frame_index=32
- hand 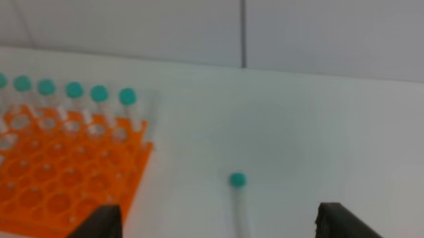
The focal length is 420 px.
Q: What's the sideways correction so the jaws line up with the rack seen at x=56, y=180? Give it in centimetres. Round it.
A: Left 18 centimetres.
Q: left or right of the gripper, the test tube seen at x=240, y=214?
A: Right.
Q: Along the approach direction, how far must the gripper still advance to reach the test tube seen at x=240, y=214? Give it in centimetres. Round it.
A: 35 centimetres.
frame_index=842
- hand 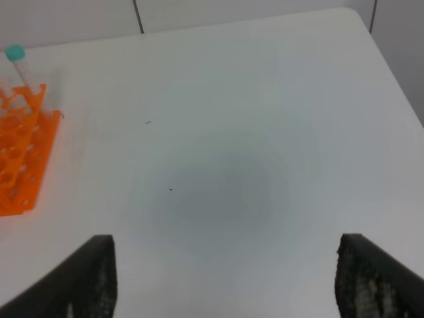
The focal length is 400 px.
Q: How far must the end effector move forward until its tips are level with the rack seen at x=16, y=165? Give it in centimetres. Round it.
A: 31 centimetres.
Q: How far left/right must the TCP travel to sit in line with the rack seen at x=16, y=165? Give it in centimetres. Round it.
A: Left 22 centimetres.
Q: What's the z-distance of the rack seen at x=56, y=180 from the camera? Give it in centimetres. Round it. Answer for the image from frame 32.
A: 51 centimetres.
